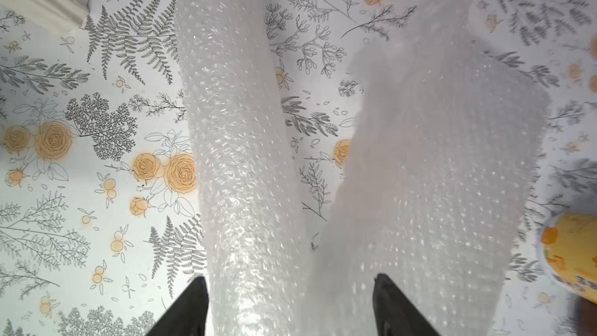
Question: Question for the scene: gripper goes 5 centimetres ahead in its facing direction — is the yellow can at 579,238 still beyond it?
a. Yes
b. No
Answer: a.

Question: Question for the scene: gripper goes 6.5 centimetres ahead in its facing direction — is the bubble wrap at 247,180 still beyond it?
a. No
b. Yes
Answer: b.

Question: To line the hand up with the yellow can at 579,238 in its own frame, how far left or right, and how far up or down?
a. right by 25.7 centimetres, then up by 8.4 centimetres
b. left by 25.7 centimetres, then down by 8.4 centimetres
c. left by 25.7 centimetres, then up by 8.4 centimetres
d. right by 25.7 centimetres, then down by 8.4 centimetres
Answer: d.

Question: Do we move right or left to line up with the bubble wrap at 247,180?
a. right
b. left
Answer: b.

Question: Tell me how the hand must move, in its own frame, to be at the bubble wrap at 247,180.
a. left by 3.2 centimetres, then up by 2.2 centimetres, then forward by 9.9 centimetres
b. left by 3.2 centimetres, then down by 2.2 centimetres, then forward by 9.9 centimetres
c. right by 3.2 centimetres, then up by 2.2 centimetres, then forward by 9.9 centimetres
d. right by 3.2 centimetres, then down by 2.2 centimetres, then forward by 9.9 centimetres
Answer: b.

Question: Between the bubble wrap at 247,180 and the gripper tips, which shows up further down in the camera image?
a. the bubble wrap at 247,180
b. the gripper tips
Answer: b.

